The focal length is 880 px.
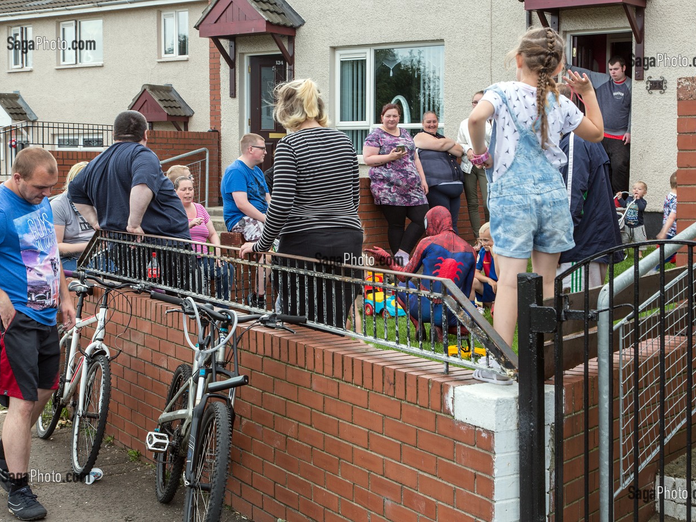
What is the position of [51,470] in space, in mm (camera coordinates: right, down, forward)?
(-1905, 1349, 5711)

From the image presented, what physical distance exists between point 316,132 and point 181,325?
4.83ft

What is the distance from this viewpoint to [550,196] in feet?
12.8

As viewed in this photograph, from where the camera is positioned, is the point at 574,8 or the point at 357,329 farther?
the point at 574,8

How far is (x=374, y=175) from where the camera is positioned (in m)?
9.53

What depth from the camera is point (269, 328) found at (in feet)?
15.6

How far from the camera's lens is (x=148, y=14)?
759 inches

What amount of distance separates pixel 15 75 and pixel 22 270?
19.5 meters

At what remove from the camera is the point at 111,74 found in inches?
792

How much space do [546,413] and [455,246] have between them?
116 inches

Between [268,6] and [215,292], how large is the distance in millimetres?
10543

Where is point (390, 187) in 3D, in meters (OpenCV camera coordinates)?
(0.45, -0.77, 9.32)

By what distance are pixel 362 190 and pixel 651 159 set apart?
155 inches

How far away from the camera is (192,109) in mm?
17617

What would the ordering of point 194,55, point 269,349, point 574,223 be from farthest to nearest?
1. point 194,55
2. point 574,223
3. point 269,349

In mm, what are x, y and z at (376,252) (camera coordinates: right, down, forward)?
(230, -72, 7068)

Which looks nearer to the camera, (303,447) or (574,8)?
(303,447)

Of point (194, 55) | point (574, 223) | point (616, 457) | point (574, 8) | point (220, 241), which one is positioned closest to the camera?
point (616, 457)

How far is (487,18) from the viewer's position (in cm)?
1275

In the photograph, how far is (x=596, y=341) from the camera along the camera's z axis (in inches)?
146

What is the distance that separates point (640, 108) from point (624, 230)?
208 cm

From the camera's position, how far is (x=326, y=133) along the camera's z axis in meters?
4.84
